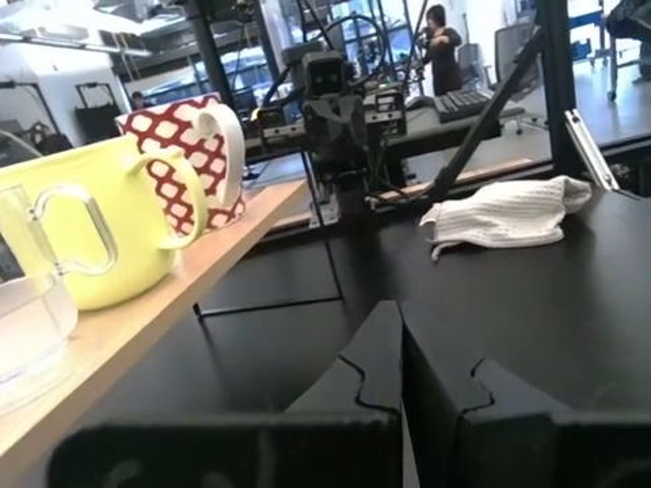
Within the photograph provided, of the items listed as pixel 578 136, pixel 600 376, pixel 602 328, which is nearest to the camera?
pixel 600 376

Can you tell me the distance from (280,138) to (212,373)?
0.280 m

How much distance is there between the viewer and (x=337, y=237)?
0.729 meters

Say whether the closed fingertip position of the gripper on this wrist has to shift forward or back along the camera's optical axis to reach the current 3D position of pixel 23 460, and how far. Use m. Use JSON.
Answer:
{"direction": "forward", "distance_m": 0.062}

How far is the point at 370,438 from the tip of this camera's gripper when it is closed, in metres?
0.075

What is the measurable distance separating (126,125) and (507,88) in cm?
57.9

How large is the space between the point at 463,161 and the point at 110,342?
0.632 metres

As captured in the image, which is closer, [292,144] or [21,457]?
[21,457]

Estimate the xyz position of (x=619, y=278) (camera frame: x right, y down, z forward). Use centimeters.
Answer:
(28.2, 3.3, 39.8)

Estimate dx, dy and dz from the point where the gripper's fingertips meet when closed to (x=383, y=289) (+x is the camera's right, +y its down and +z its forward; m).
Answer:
(0.051, 0.034, 0.411)

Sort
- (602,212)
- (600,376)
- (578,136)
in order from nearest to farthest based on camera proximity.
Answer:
(600,376), (602,212), (578,136)

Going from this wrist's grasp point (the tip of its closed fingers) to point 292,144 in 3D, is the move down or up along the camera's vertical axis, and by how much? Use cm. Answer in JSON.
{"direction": "up", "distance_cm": 14.2}

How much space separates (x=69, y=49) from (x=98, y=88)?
1.477 ft

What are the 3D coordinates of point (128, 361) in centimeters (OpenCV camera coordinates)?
(-9.6, 5.8, 22.2)

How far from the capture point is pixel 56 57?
4.839m

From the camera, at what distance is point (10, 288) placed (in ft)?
0.619

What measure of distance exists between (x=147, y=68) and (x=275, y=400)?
5617mm

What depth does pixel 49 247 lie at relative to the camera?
8.12 inches

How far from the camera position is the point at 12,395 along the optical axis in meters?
0.192

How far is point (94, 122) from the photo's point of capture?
5.038 meters

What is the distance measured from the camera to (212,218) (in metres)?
0.386

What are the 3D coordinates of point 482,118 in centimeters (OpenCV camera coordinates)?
(25.9, -20.7, 70.6)

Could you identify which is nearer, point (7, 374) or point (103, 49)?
point (7, 374)

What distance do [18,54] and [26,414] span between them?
18.976 feet

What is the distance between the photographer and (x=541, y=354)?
34.0cm

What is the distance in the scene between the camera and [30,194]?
0.239 m

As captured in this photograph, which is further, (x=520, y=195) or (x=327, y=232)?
(x=327, y=232)
